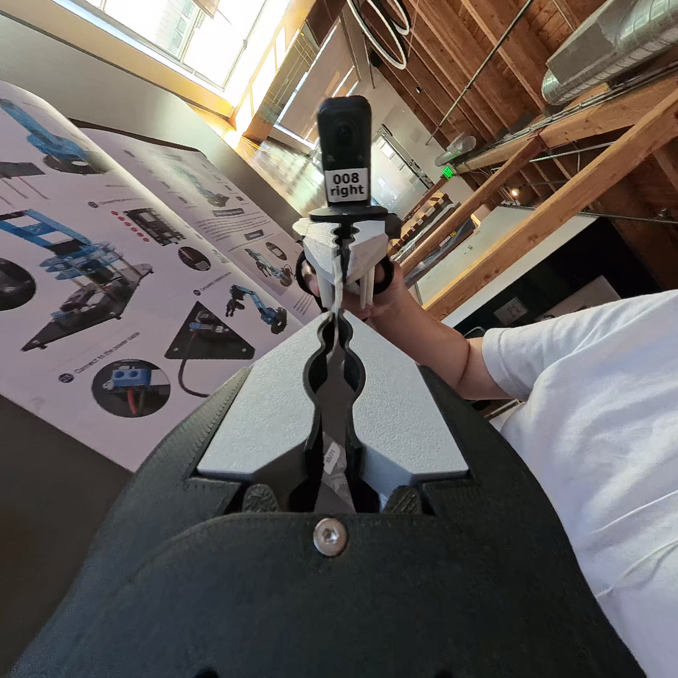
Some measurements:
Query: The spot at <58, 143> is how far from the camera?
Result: 0.202 m.
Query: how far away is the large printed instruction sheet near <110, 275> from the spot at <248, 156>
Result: 5.692 m.
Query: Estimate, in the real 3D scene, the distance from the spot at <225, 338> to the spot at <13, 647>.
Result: 0.157 m.
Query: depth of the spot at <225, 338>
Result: 0.211 m.
